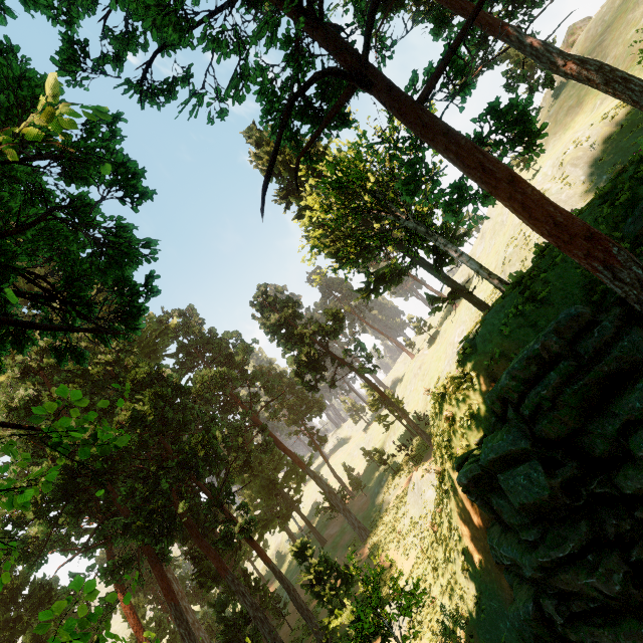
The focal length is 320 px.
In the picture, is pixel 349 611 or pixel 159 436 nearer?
pixel 349 611

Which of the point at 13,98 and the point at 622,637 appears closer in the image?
the point at 622,637

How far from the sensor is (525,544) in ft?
28.0

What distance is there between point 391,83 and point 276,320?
26.1m

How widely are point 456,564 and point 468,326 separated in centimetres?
2887

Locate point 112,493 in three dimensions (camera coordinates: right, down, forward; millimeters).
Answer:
(-14314, 11774, 21969)

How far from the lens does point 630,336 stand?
22.6ft

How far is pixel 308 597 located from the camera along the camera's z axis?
30.4m

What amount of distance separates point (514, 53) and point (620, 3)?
11580 mm

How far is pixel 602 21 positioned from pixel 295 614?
81120 mm

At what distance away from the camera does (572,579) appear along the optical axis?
715 cm

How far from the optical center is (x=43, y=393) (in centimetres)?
2336

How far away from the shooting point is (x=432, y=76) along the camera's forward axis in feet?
23.8

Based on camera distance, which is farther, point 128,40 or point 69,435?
point 128,40

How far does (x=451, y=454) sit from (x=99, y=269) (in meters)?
14.3

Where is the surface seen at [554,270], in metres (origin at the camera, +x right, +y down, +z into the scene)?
(7.59, -1.66, 10.49)

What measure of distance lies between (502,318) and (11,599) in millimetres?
43994

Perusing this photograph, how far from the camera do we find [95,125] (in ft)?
30.6

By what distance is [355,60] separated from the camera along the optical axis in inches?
304

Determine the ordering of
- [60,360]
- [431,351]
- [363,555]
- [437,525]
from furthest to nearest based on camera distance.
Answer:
[431,351], [363,555], [437,525], [60,360]

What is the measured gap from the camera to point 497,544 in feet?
32.3

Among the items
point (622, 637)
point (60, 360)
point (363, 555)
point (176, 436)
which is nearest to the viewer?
point (622, 637)

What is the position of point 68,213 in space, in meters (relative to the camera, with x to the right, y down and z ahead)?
(-7.97, -3.41, 10.14)
